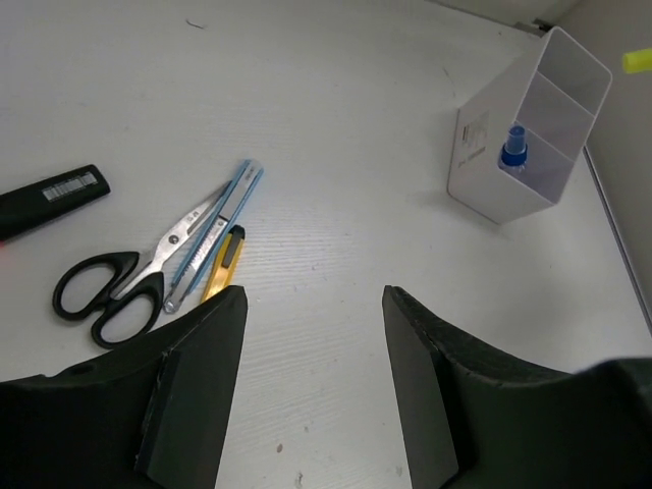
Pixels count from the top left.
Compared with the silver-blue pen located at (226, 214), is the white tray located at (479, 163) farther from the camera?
yes
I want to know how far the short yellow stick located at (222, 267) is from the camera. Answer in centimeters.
The short yellow stick located at (222, 267) sits about 30.4 centimeters away.
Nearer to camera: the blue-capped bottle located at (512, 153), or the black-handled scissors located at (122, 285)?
The black-handled scissors is nearer.
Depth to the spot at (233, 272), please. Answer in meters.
0.308 meters or so.
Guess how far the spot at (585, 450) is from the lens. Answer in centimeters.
3.8 centimeters from the camera.
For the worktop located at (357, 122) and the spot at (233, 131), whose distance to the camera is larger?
It would be the worktop located at (357, 122).
